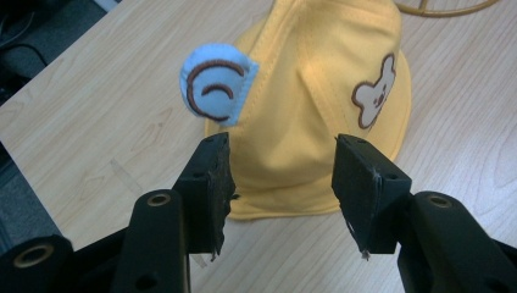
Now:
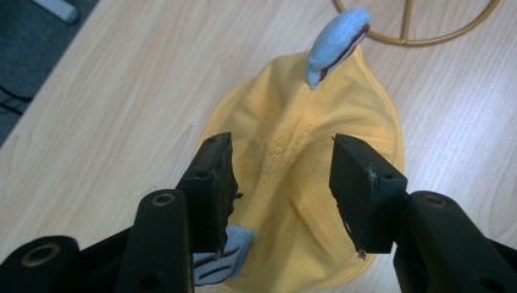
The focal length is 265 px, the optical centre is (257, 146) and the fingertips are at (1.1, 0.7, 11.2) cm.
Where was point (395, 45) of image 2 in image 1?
[413, 15]
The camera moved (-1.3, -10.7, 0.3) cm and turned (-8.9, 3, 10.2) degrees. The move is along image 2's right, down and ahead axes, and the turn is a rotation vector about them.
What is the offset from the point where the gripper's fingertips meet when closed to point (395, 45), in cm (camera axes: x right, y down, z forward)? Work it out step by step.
Same point in image 1: (413, 15)
Lens distortion: small
Without the rotation = (413, 15) rotated by (8.9, -3, -10.2) degrees = (379, -64)
Shift in y = -64 - 45 = -109 px
Pixels from centre = -64 - 146 = -210 px
Depth = (focal length × move down - pixels from centre × move ahead) / shift = (265 × (-10.7) - (-210) × 0.3) / (-109) = (-2835.5 - (-63)) / (-109) = -2772.5 / (-109) = 25.4 cm
Right of the camera ≈ 13.4 cm
Down from the camera ≈ -9.8 cm
From the fingertips = (right, down, depth) - fingertips = (13.4, -9.8, 25.4) - (1.1, 0.7, 11.2) = (12.3, -10.5, 14.2) cm
Between the fingers? no
